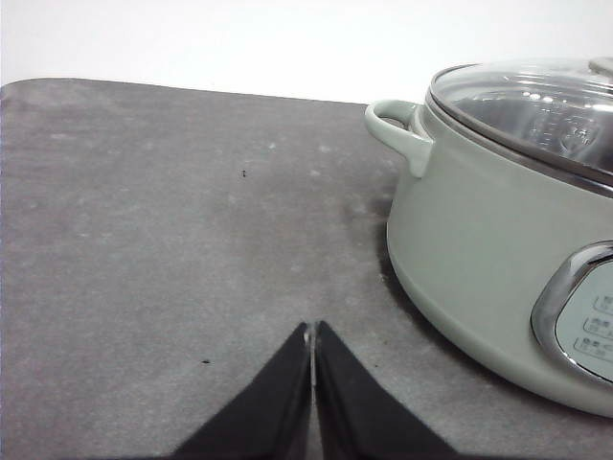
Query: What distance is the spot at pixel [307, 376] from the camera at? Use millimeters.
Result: approximately 102 millimeters
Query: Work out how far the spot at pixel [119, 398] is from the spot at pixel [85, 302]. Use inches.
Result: approximately 3 inches
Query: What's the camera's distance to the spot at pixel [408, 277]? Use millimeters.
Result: approximately 287 millimeters
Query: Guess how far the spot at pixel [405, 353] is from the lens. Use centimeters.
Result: approximately 28 centimeters
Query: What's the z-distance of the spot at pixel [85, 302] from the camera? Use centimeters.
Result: approximately 29 centimeters
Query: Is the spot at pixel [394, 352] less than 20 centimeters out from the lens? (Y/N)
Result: N
